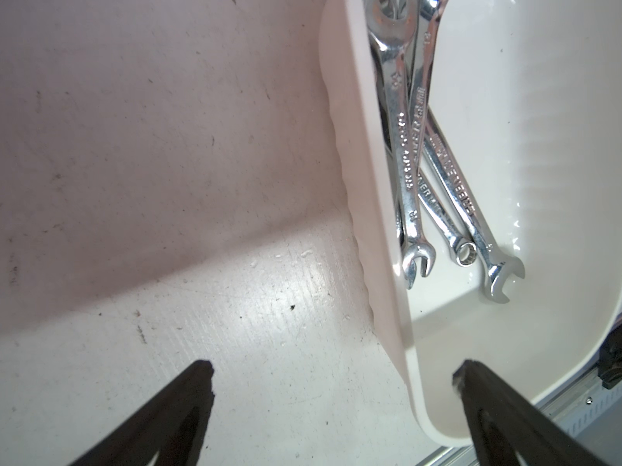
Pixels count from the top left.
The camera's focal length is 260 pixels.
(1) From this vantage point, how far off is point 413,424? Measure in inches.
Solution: It's about 8.5 in away.
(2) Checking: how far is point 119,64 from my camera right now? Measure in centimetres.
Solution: About 11.5 cm from the camera.
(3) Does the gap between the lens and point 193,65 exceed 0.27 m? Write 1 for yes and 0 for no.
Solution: 0
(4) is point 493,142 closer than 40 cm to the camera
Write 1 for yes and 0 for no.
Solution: 1
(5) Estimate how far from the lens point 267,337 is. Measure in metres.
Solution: Looks like 0.160 m.
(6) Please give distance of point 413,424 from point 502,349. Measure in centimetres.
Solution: About 9.6 cm apart.
